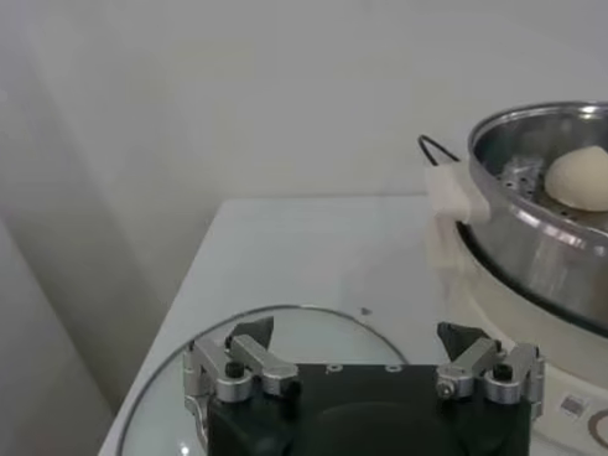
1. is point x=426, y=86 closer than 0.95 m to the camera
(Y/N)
Y
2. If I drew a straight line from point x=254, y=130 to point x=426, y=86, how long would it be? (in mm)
277 mm
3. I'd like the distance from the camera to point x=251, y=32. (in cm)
58.4 cm
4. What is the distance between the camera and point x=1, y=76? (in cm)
65.0 cm
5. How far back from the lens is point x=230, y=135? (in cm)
67.1 cm
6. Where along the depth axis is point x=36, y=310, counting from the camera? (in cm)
69.6 cm
